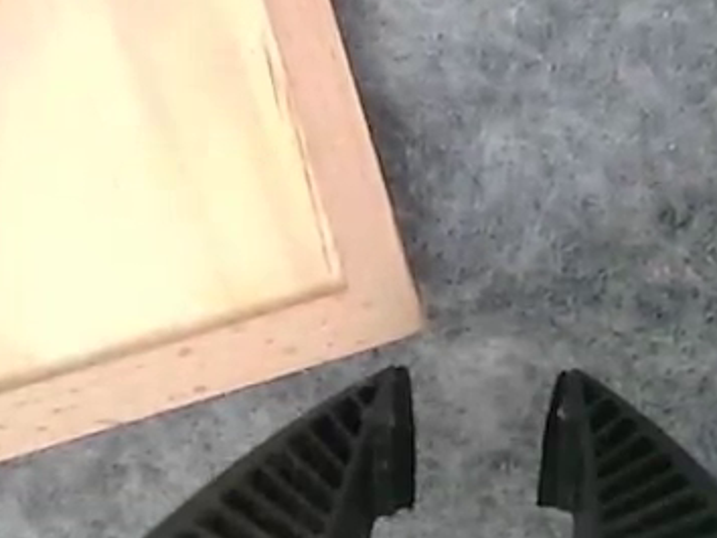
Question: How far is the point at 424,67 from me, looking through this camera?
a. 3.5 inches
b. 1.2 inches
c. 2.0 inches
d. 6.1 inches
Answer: d.

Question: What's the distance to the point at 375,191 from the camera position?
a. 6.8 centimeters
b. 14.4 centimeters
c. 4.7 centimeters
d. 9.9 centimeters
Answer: b.

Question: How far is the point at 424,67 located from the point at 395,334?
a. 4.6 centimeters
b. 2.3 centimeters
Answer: a.

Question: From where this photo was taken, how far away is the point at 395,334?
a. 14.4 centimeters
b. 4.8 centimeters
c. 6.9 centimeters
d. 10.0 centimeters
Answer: a.

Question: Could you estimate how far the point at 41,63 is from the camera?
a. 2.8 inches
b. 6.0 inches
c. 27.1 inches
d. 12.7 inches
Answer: b.

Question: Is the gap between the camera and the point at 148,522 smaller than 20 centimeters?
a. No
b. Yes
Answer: b.

